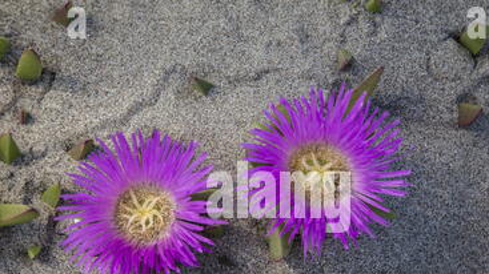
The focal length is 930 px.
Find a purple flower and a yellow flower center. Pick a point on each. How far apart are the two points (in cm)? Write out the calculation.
Purple flower: at (324, 152), depth: about 47.6 cm
Yellow flower center: at (144, 214), depth: about 47.2 cm
Offset across the image: about 9.7 cm
Depth offset = 47.6 - 47.2 = 0.4 cm
Straight-line distance = sqrt(offset across the image^2 + depth offset^2) = sqrt(9.7^2 + 0.4^2) = 9.7 cm
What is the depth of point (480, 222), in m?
0.507
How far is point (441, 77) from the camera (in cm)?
51.2
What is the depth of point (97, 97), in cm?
51.0
